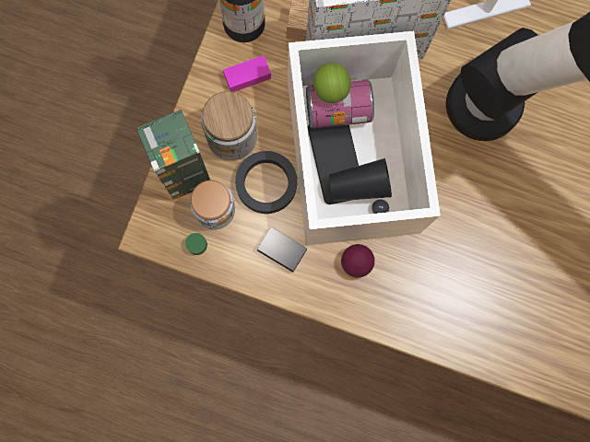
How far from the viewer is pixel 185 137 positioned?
1.148 m

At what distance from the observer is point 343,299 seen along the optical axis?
1.324 meters

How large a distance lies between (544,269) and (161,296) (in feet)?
3.162

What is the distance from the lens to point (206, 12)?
2054 millimetres

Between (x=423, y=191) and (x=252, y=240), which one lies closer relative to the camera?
(x=423, y=191)

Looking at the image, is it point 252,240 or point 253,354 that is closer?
point 252,240

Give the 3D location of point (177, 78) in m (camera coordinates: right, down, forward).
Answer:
(-0.306, -0.371, 2.021)

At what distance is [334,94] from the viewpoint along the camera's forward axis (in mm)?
1247

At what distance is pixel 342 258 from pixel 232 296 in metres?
0.681

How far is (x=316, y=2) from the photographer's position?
113.1cm

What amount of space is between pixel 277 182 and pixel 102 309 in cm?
76.7

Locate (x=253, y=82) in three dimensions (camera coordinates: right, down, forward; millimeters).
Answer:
(-73, -246, 1375)

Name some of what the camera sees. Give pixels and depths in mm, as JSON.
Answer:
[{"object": "can", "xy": [343, 110], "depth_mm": 1303}, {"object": "block", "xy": [247, 74], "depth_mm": 1361}, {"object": "jar", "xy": [212, 204], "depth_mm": 1251}]

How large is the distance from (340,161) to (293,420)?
79.0 centimetres

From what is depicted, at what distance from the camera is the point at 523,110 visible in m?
1.355

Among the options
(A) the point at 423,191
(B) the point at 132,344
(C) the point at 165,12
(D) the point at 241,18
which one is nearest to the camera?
(A) the point at 423,191

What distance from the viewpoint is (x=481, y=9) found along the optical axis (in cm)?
140.8

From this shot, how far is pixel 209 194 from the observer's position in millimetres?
1254
